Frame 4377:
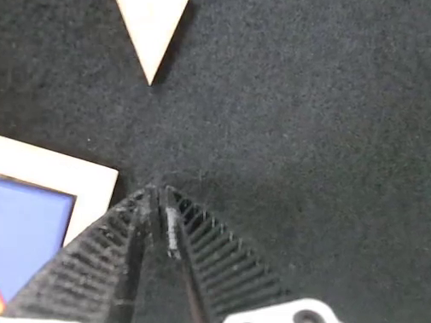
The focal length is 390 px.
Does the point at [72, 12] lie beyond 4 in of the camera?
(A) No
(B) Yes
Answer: B
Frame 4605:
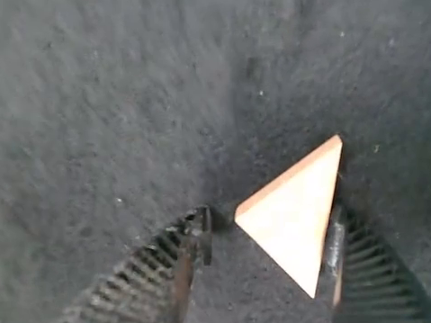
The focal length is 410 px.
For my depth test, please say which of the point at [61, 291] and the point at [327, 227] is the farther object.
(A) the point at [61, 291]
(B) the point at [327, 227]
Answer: A
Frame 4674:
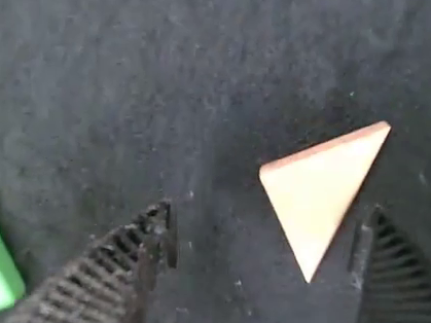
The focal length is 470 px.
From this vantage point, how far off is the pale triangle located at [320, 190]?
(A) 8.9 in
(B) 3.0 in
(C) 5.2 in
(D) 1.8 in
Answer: C
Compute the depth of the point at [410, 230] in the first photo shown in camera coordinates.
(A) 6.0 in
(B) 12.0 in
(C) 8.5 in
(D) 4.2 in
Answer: A
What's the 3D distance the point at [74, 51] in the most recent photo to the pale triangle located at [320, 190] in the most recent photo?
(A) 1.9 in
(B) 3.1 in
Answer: B
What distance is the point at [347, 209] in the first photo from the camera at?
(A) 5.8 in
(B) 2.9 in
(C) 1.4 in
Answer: A
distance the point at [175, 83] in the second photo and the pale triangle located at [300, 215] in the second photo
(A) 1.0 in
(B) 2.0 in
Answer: B
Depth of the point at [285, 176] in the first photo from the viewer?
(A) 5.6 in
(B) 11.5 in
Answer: A
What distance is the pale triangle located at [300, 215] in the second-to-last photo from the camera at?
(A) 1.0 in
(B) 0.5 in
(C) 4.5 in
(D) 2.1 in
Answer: C
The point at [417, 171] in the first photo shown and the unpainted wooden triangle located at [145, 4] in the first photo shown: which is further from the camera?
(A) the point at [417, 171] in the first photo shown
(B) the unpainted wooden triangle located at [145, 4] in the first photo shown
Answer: A
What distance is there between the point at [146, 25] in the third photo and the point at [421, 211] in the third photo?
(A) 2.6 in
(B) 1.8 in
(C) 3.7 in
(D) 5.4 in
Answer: C
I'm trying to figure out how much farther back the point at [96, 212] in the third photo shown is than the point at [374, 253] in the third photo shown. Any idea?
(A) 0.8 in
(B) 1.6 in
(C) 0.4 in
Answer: B
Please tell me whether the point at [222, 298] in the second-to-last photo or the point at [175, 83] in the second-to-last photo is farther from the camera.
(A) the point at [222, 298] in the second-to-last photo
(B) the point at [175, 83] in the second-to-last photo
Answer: A
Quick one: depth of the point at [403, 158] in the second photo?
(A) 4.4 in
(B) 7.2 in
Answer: A
